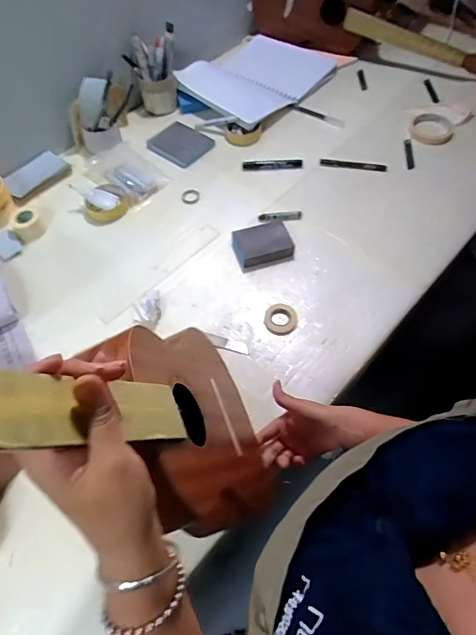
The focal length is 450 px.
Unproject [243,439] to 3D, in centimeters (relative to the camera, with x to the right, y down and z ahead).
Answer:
(0.7, 15.3, 56.0)

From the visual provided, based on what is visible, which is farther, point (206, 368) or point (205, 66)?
point (205, 66)

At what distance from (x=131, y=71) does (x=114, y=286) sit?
20.32 inches

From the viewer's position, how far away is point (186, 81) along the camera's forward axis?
3.286 ft

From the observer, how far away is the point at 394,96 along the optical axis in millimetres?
945

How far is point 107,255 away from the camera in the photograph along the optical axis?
78.9 centimetres

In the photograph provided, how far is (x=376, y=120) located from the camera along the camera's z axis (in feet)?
3.121

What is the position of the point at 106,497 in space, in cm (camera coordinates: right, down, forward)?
(-7.1, 9.8, 24.2)

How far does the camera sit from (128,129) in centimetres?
99.5

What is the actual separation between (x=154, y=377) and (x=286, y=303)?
0.395 metres

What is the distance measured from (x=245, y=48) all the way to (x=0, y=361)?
2.809 feet

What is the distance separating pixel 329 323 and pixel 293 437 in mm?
214

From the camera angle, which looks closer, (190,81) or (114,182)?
(114,182)

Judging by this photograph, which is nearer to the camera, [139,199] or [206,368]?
[206,368]

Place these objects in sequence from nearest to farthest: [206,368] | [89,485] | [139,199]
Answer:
[89,485] < [206,368] < [139,199]

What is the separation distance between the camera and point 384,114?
0.945 m

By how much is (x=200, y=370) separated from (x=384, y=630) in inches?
14.56

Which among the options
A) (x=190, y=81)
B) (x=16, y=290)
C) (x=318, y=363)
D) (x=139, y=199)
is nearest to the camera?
(x=318, y=363)

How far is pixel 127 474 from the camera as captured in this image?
0.824ft

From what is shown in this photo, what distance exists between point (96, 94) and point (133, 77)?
5.19 inches

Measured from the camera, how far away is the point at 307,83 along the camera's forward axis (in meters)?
1.007

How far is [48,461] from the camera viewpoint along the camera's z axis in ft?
0.791

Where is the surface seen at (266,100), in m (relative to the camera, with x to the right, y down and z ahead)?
(0.065, -0.489, 1.008)
